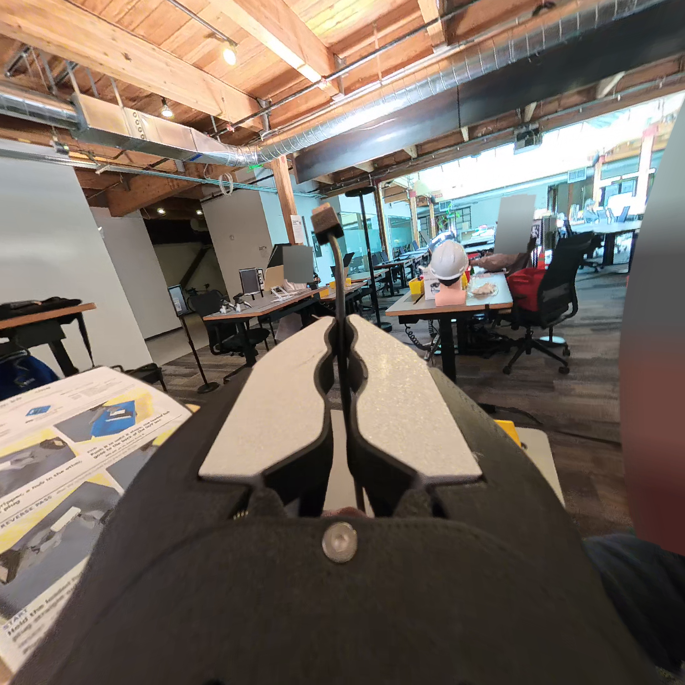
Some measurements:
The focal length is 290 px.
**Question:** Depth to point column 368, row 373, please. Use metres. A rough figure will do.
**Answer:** 0.09

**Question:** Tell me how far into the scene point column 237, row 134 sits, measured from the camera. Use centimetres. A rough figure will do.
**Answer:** 446

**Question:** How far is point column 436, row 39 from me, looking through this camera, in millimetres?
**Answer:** 2942

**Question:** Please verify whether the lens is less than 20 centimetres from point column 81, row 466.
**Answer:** no

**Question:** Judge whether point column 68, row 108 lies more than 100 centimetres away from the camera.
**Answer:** yes

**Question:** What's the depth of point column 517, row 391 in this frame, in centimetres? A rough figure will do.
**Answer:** 216

